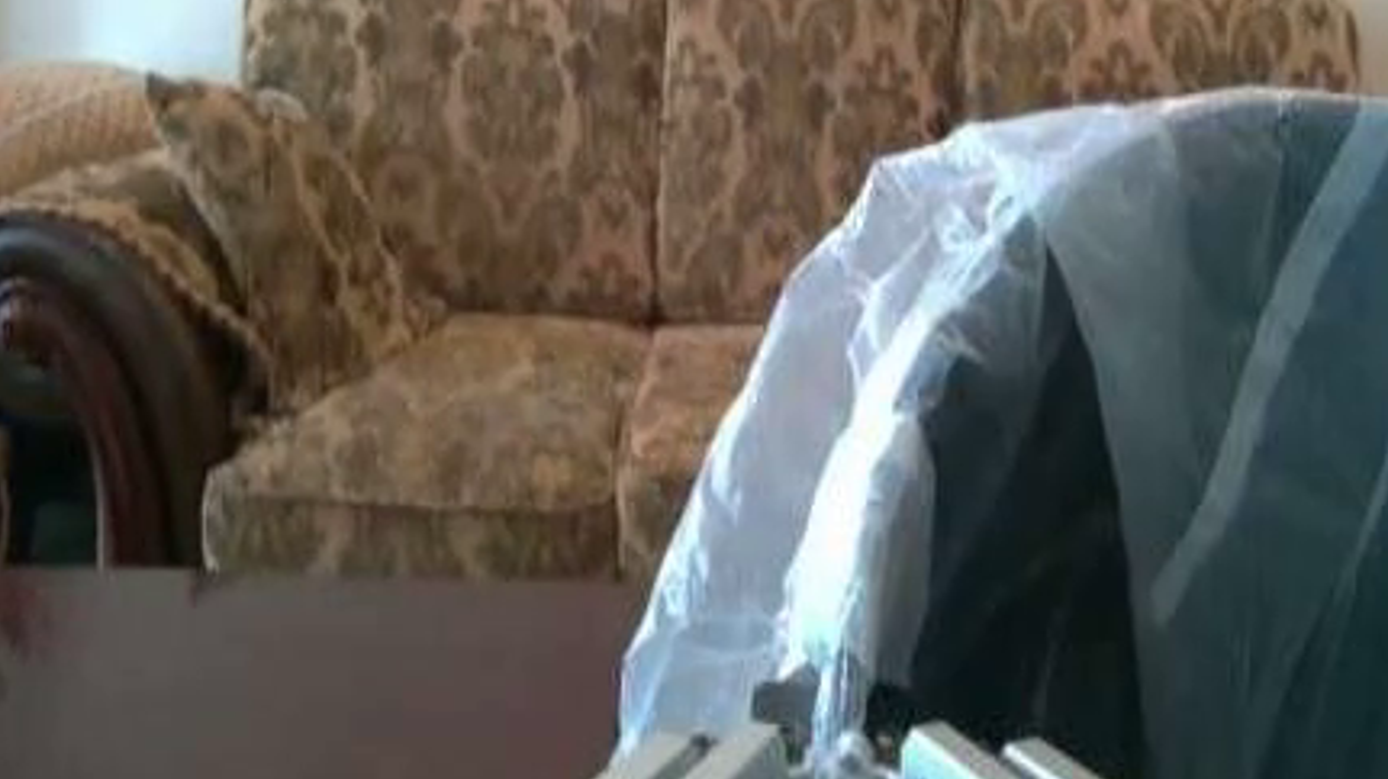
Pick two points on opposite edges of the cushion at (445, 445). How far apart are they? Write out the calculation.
Actual span: about 48.5 cm
Endpoints: (246, 445), (616, 445)
Span in the image = 616 - 246 = 370 px
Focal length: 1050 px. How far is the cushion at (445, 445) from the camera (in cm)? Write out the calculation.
Distance = focal length * actual span / span in the image = 1050 * 48.5 / 370 = 137.6 cm
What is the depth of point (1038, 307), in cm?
23.1
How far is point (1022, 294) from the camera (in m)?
0.229
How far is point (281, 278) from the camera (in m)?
1.467
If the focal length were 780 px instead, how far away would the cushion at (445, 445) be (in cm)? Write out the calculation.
Distance = focal length * actual span / span in the image = 780 * 48.5 / 370 = 102.2 cm
